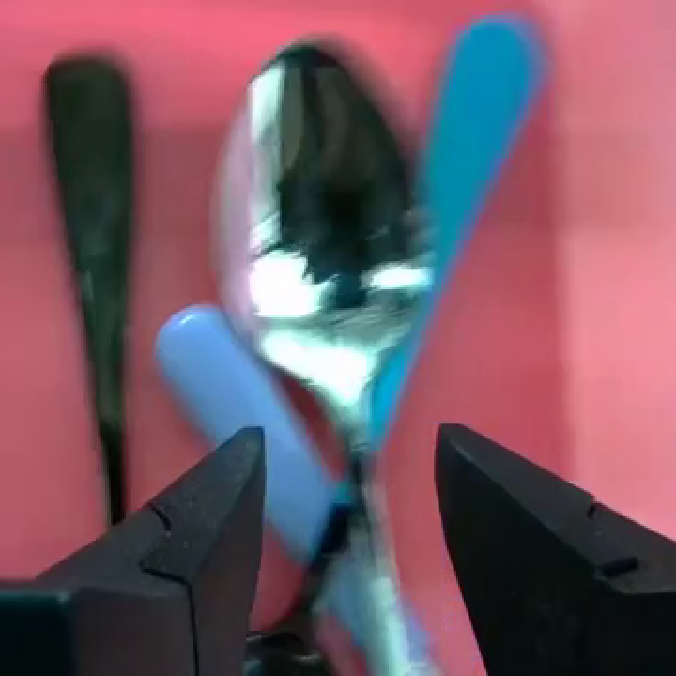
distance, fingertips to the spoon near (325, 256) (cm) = 3.6
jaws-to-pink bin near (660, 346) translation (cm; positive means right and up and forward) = 7.1, 0.9, 3.1
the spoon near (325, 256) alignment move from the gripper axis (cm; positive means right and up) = -0.5, 3.2
